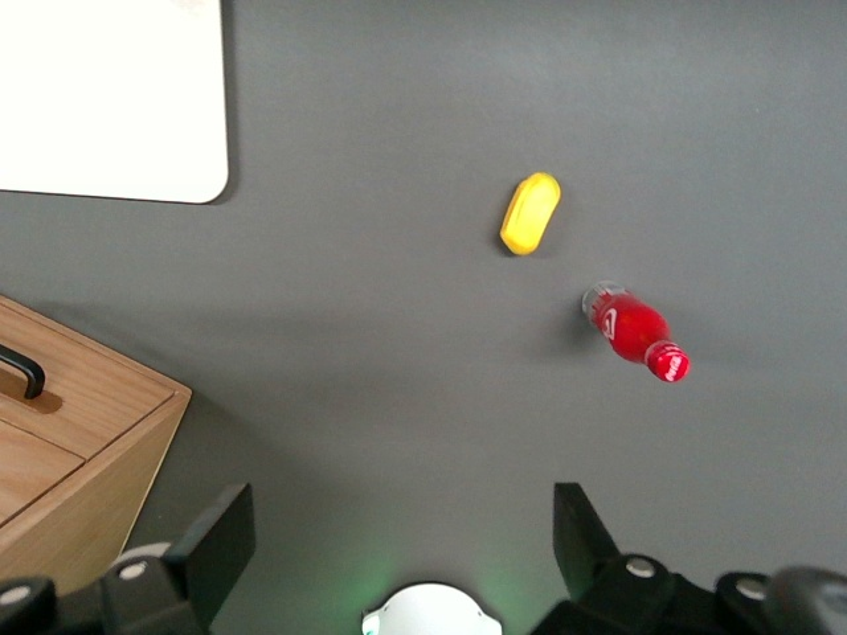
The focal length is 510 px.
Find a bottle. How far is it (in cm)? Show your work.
Location: (637, 331)
Endpoints: (620, 355), (653, 309)
Size in the image = sqrt((653 - 620)^2 + (355 - 309)^2) = 57 px
Physical size ≈ 5.1 cm
Depth = focal length * physical size / size in the image = 510 * 5.1 / 57 = 45.6 cm
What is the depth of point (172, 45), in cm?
49.2
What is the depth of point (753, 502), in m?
0.624
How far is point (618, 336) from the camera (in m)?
0.446
